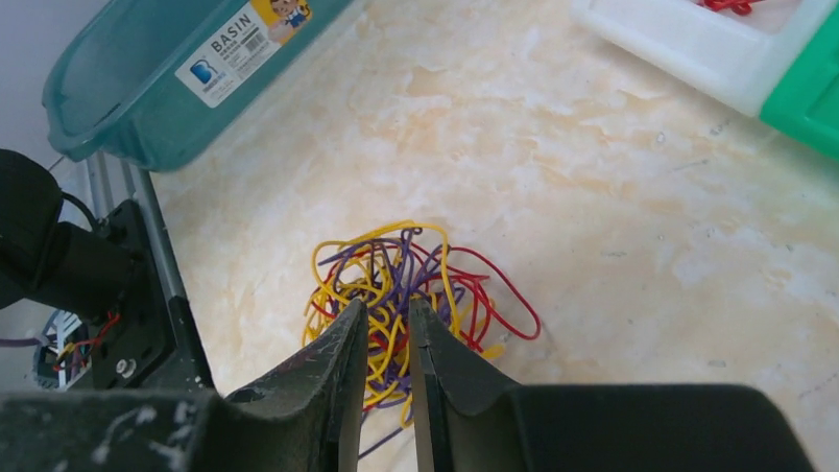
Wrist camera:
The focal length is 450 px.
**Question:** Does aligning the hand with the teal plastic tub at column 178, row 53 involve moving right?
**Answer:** No.

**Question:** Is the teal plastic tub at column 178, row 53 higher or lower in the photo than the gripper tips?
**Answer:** Higher.

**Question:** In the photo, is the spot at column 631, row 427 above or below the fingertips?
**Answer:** Below.

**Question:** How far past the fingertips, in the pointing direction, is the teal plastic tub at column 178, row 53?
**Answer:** 0.260 meters.

